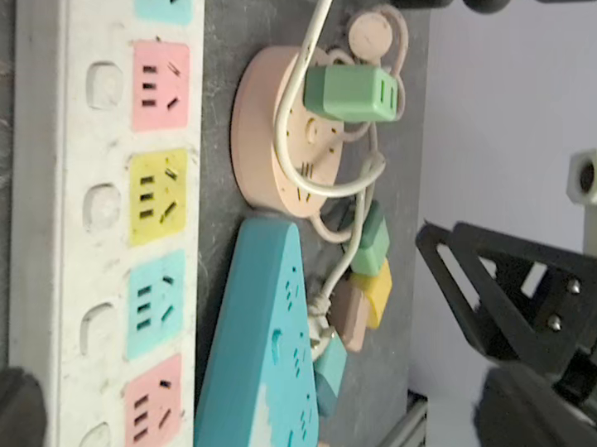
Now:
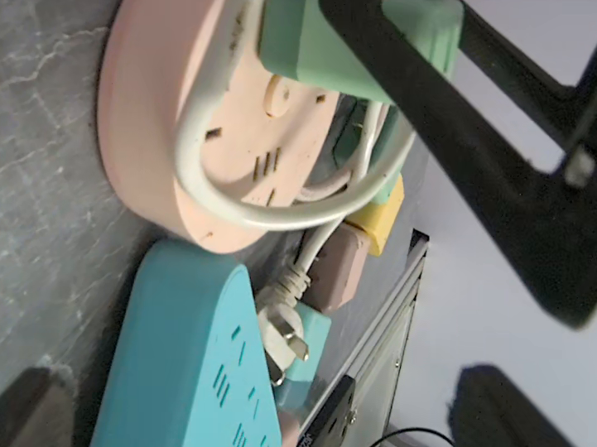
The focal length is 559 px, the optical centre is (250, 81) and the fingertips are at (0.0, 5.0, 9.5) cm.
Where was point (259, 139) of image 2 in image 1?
[304, 152]
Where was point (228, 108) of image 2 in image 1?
[292, 123]
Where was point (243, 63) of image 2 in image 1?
[298, 104]
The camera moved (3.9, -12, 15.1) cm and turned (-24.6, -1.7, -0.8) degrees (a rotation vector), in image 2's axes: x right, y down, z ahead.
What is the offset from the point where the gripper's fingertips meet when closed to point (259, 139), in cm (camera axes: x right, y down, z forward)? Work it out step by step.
In image 1: (304, 152)
Lens distortion: small
Corrected for the turn = (304, 152) rotated by (24.6, 1.7, 0.8) degrees = (324, -93)
Parallax in y = -93 - 139 = -232 px
Pixels from centre = -93 - 81 = -174 px
Depth = (focal length * move down - pixels from centre * move ahead) / parallax = (559 * (-12) - (-174) * 15.1) / (-232) = (-6708 - (-2627.4)) / (-232) = -4080.6 / (-232) = 17.6 cm
Right of the camera = (x - centre x) * depth / focal length = (259 - 250) * 17.6 / 559 = 0.3 cm
Down from the camera = (y - centre y) * depth / focal length = (139 - 81) * 17.6 / 559 = 1.8 cm
From the fingertips = (right, down, depth) - fingertips = (0.3, 1.8, 17.6) - (0.0, 5.0, 9.5) = (0.3, -3.2, 8.1) cm
Would the fingertips close on that exact spot? no
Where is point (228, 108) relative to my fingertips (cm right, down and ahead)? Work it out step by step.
In image 1: (292, 123)
Lens distortion: small
Corrected for the turn = (292, 123) rotated by (24.6, 1.7, 0.8) degrees = (313, -125)
Parallax in y = -125 - 108 = -233 px
Pixels from centre = -125 - 81 = -206 px
Depth = (focal length * move down - pixels from centre * move ahead) / parallax = (559 * (-12) - (-206) * 15.1) / (-233) = (-6708 - (-3110.6)) / (-233) = -3597.4 / (-233) = 15.4 cm
Right of the camera = (x - centre x) * depth / focal length = (228 - 250) * 15.4 / 559 = -0.6 cm
Down from the camera = (y - centre y) * depth / focal length = (108 - 81) * 15.4 / 559 = 0.7 cm
From the fingertips = (right, down, depth) - fingertips = (-0.6, 0.7, 15.4) - (0.0, 5.0, 9.5) = (-0.6, -4.3, 5.9) cm
Would the fingertips close on that exact spot? no
